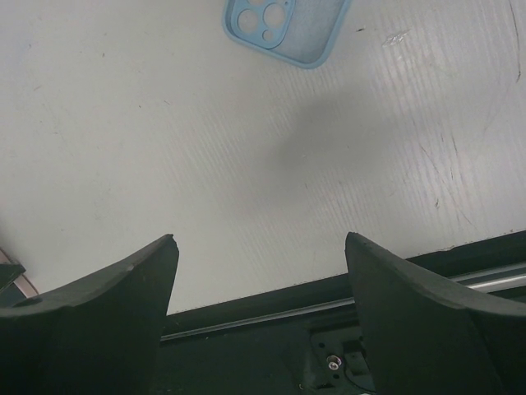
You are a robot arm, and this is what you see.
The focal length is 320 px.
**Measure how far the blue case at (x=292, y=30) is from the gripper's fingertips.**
164 millimetres

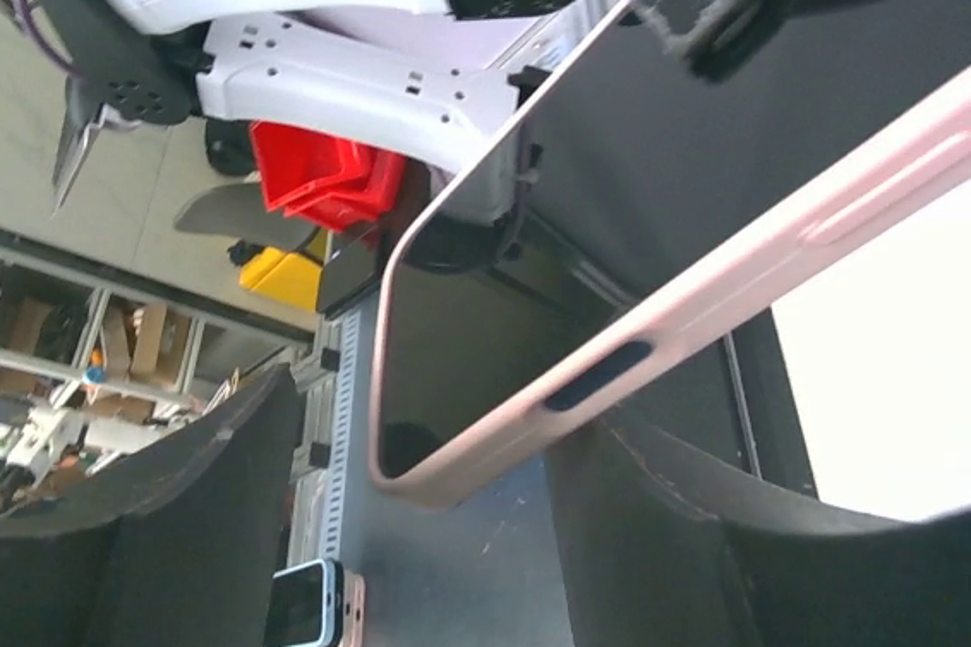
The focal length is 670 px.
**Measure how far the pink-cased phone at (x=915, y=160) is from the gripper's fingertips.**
102 millimetres

